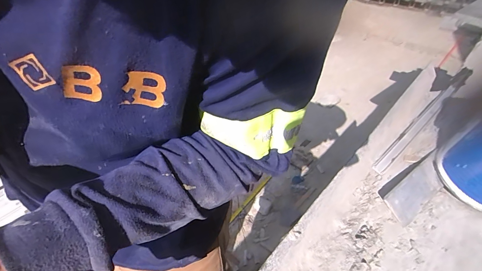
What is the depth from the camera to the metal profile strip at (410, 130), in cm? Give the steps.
Opposite edges: (453, 85), (375, 171)
Physical span parallel to the image plane ≈ 17.4 cm
Span in the image = √((453 − 375)² + (171 − 85)²) = 116 px
Focal length ≈ 280 px
Depth = focal length × physical span ÷ span in the image = 280 × 17.4 ÷ 116 = 42.0 cm
